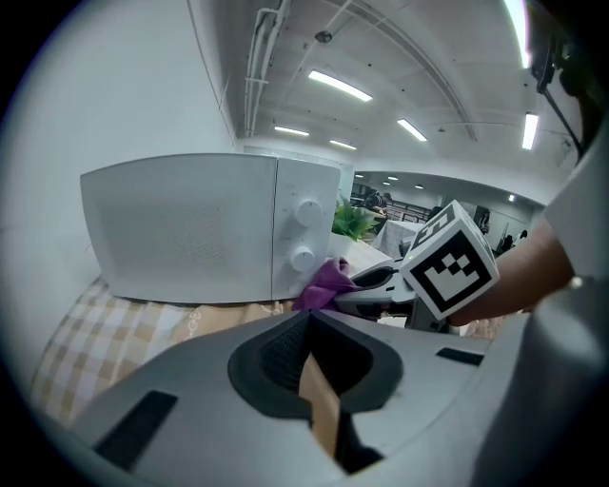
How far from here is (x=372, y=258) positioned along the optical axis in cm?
51.7

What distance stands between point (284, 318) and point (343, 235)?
35.8 cm

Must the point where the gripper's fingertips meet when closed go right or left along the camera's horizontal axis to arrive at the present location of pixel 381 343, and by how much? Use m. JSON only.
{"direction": "right", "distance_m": 0.029}

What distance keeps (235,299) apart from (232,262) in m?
0.08

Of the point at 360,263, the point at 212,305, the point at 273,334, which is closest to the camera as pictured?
the point at 273,334

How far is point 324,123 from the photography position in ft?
14.75

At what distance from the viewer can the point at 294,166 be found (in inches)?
7.06

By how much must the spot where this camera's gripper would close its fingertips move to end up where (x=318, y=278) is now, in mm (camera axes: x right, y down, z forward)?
(11, 11, 128)

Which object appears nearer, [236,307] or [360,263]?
[236,307]

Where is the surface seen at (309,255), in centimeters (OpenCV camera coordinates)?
(0.4, 2.3, 22.1)

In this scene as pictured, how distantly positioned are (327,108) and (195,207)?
5334mm

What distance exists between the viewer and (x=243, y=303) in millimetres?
249

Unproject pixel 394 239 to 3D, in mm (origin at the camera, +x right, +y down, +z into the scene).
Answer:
(892, -12, 1341)

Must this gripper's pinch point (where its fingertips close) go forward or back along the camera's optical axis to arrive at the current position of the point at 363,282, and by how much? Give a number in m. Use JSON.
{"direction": "forward", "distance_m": 0.105}

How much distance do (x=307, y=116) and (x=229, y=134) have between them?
3.06 m

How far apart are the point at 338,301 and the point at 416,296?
4.15 inches

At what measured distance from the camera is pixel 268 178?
0.577ft

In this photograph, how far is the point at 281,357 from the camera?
6.8cm

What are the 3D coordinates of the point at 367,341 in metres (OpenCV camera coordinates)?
(0.031, 0.052, 0.061)

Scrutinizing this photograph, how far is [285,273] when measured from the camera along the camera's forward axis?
243 mm

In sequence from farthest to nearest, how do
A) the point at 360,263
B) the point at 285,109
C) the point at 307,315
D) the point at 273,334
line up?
1. the point at 285,109
2. the point at 360,263
3. the point at 307,315
4. the point at 273,334

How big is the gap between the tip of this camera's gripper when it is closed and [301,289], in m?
0.17

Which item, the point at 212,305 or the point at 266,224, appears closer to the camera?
the point at 266,224

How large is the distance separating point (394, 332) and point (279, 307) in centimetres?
22.6

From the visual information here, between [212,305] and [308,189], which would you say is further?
[212,305]

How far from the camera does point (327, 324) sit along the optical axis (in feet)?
0.27

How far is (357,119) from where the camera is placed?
3.74 metres
